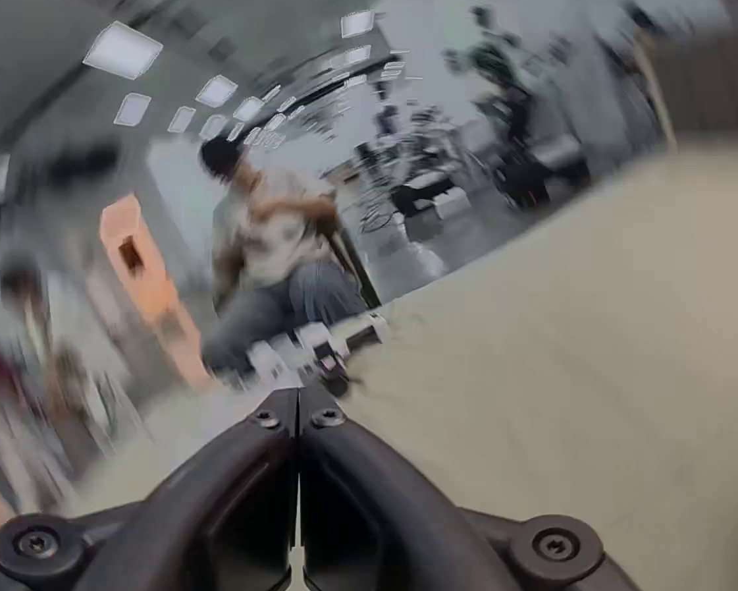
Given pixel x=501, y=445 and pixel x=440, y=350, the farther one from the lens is pixel x=440, y=350.
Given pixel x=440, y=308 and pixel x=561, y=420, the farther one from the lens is pixel x=440, y=308.
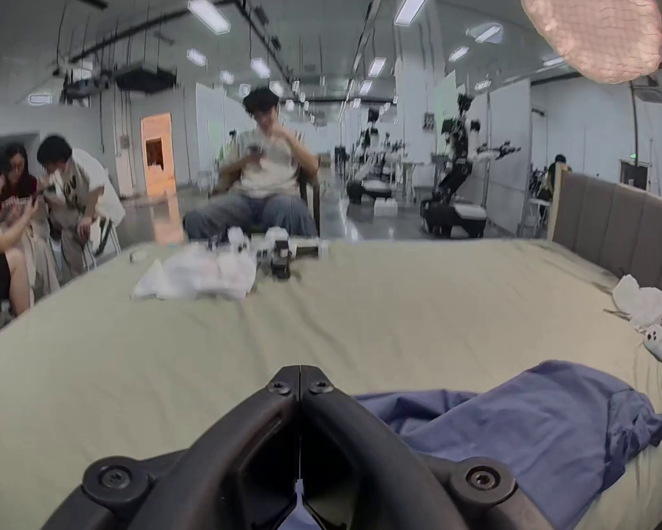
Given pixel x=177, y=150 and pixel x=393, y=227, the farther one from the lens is pixel x=177, y=150.
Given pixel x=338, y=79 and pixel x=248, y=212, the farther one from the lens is pixel x=338, y=79.
